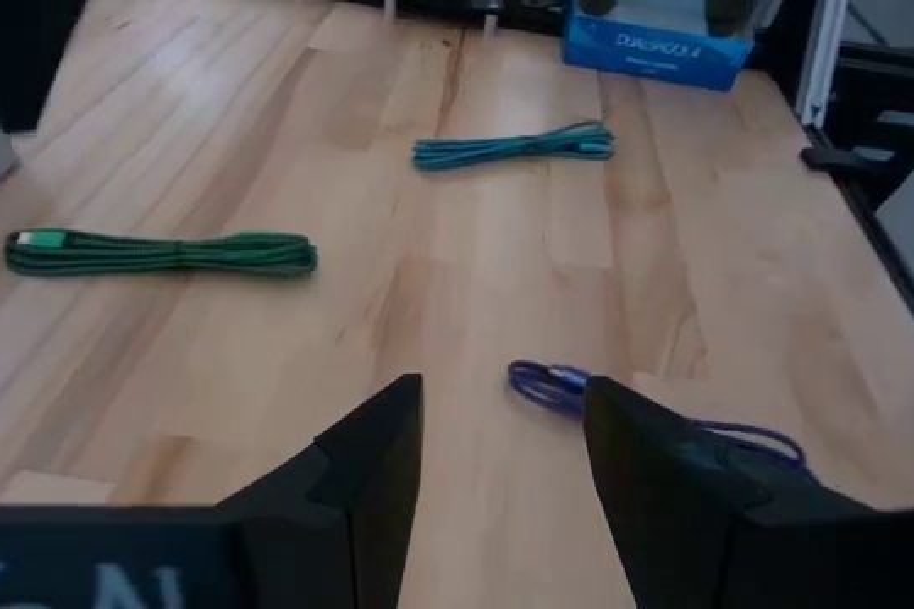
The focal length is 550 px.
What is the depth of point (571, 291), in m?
0.34
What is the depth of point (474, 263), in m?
0.35
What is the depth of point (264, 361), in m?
0.28
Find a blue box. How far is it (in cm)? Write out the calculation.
Pixel: (654, 39)
Edge pixels: (564, 45), (752, 45)
Span in pixels = 752 - 564 = 188 px
True span ≈ 18.1 cm
Distance from the camera = focal length * true span / span in pixels = 550 * 18.1 / 188 = 53.0 cm
